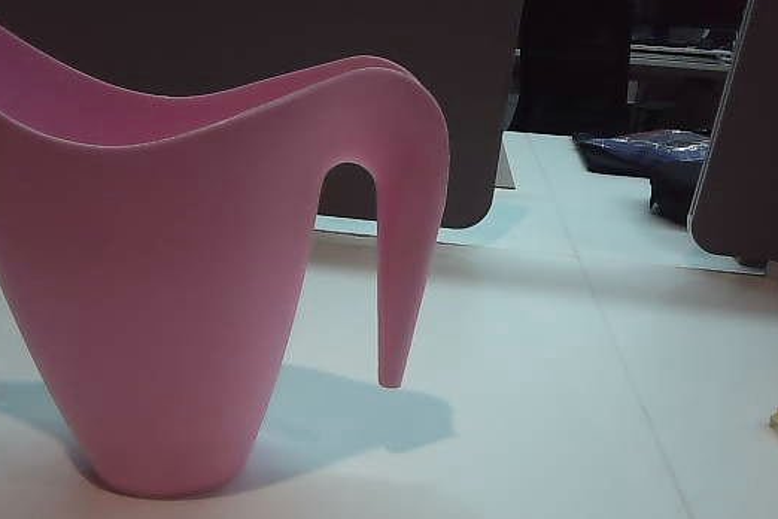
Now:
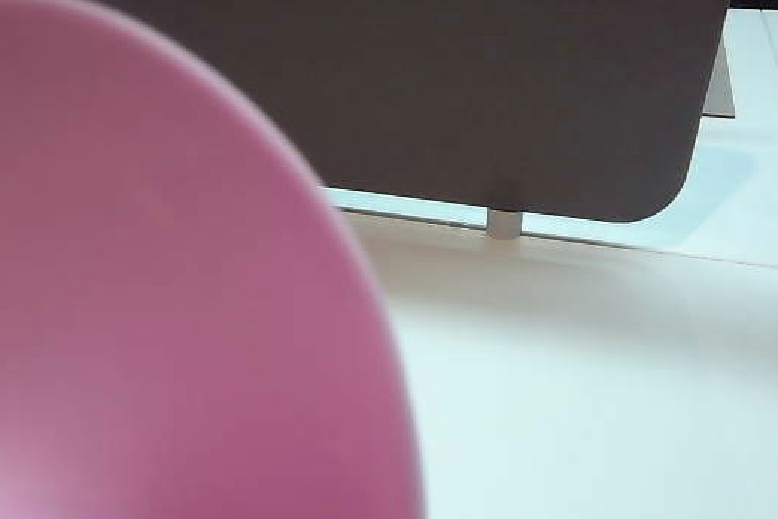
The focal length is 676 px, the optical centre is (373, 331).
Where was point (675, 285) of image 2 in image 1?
[490, 260]
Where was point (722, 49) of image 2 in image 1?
[504, 154]
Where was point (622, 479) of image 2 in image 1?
[474, 326]
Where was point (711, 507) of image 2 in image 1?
[516, 333]
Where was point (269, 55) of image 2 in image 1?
hidden
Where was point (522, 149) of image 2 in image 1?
hidden
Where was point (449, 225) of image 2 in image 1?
[354, 233]
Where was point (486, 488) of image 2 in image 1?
hidden
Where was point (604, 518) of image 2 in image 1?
[468, 338]
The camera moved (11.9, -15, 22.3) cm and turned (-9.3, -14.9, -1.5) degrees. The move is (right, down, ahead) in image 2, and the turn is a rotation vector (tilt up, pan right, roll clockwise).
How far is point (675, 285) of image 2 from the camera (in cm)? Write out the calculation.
Same point in image 1: (490, 260)
Lens distortion: small
Without the rotation = (490, 260) rotated by (9.3, 14.9, 1.5) degrees = (696, 140)
Shift in y = 140 - 285 = -145 px
Pixels from centre = 140 - 331 = -191 px
Depth = (focal length * move down - pixels from centre * move ahead) / shift = (676 * (-15) - (-191) * 22.3) / (-145) = (-10140 - (-4259.3)) / (-145) = -5880.7 / (-145) = 40.6 cm
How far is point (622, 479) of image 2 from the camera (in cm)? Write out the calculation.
Same point in image 1: (474, 326)
Lens distortion: small
Without the rotation = (474, 326) rotated by (9.3, 14.9, 1.5) degrees = (671, 215)
Shift in y = 215 - 479 = -264 px
Pixels from centre = 215 - 331 = -116 px
Depth = (focal length * move down - pixels from centre * move ahead) / shift = (676 * (-15) - (-116) * 22.3) / (-264) = (-10140 - (-2586.8)) / (-264) = -7553.2 / (-264) = 28.6 cm
